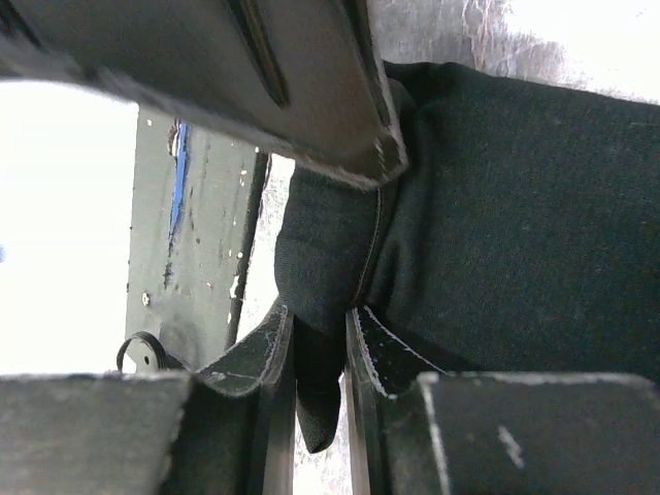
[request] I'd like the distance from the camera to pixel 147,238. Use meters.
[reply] 0.255 m
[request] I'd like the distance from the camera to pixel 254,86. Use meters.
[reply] 0.079 m
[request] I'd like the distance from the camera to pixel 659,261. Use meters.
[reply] 0.088 m
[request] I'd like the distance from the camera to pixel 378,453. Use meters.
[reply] 0.070 m
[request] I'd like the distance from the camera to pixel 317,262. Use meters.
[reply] 0.117 m
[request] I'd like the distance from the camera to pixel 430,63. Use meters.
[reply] 0.123 m
